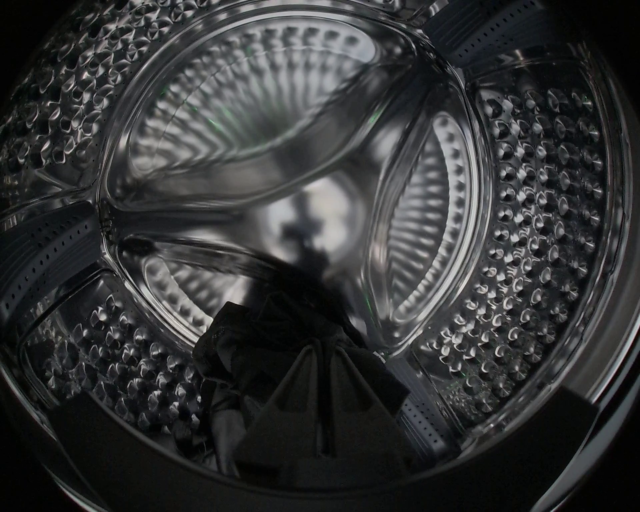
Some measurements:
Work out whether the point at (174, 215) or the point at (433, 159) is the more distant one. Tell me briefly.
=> It would be the point at (433, 159).
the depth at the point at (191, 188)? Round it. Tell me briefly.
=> That's 12 cm.
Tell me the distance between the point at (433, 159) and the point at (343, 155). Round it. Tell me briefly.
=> Best guess: 12 cm.
